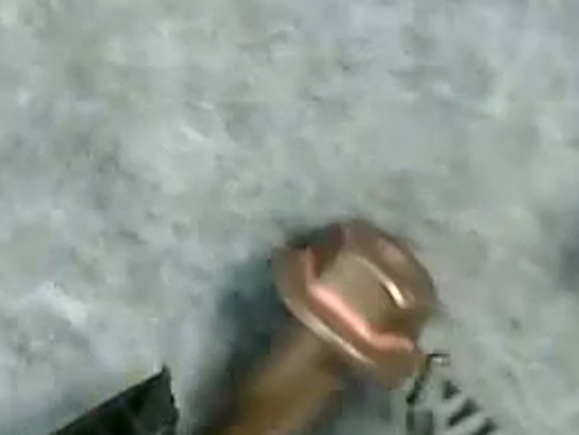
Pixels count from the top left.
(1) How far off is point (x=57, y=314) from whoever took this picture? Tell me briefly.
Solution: In camera coordinates, point (x=57, y=314) has a depth of 0.121 m.
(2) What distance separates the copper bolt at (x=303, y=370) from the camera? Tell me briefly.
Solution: Measured from the camera, the copper bolt at (x=303, y=370) is 0.122 m away.
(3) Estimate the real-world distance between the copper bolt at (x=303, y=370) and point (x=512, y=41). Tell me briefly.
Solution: Taking depth into account, the copper bolt at (x=303, y=370) and point (x=512, y=41) are 0.045 m apart.
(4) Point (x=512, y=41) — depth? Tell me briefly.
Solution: Along the camera's viewing axis, point (x=512, y=41) is 0.118 m out.
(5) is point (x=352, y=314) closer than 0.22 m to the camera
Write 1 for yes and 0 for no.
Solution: 1
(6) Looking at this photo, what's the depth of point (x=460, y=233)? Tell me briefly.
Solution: In this image, the depth of point (x=460, y=233) is roughly 0.126 m.
